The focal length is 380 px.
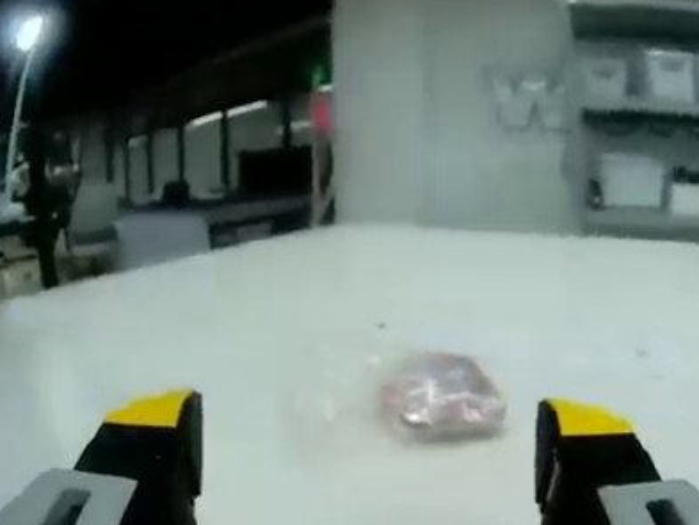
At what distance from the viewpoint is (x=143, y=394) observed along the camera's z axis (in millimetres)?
230

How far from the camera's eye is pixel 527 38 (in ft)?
6.684

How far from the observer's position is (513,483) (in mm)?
147

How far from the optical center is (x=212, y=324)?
367mm

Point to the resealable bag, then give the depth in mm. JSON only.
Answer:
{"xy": [415, 397], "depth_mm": 201}

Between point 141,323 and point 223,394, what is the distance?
0.606ft

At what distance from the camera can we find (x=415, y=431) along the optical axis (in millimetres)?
195

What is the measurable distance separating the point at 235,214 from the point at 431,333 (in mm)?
1989

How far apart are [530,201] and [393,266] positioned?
2084mm

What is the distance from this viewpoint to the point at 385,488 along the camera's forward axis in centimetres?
15.6

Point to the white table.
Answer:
[690,374]

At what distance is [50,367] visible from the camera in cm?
24.2

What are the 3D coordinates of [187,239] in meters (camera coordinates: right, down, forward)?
(-0.927, -0.117, 2.012)

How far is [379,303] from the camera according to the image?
425mm

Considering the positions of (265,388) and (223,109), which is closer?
(265,388)

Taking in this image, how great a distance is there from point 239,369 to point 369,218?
2.351m

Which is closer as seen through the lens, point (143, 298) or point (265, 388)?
point (265, 388)

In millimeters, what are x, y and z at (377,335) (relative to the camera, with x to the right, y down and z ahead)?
(26, 66, 336)

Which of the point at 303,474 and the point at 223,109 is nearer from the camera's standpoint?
the point at 303,474
